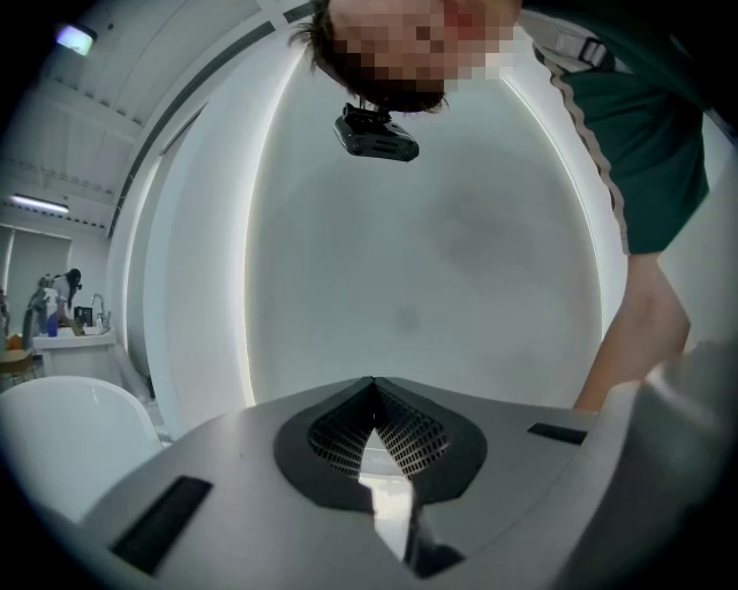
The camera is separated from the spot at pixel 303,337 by 32.2 centimetres.
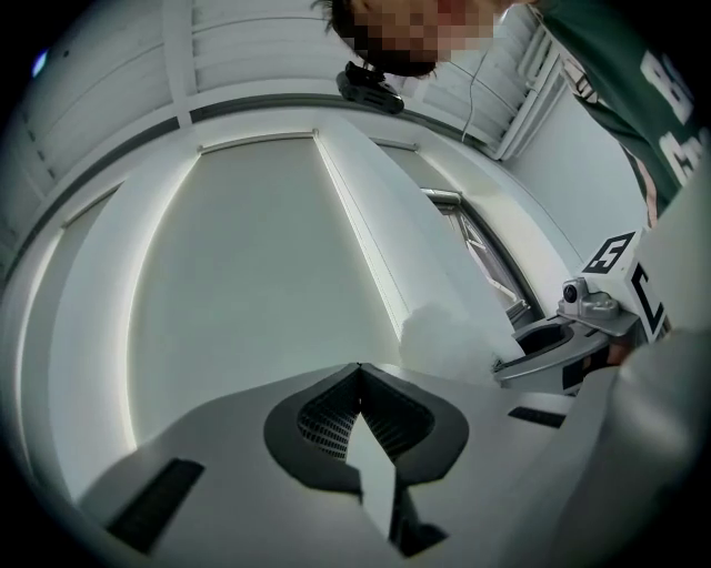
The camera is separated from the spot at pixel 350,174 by 50.8 centimetres.
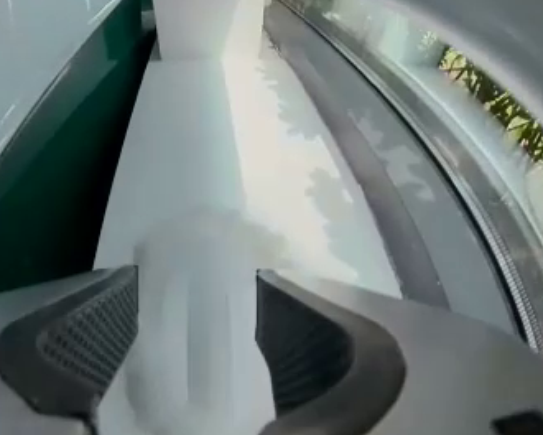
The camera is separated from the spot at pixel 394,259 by 24.2 centimetres.
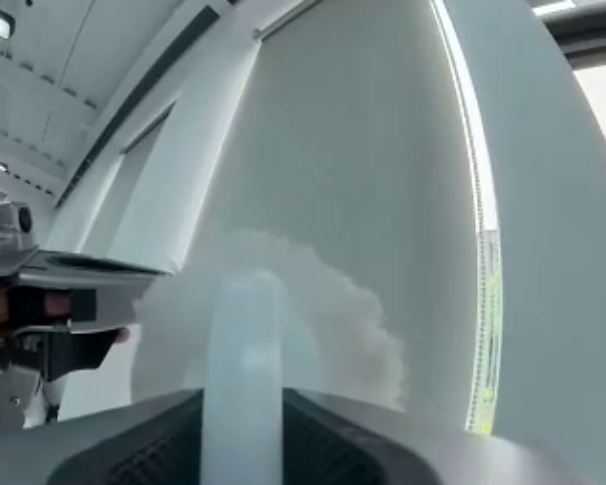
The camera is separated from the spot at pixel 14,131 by 200.6 centimetres.
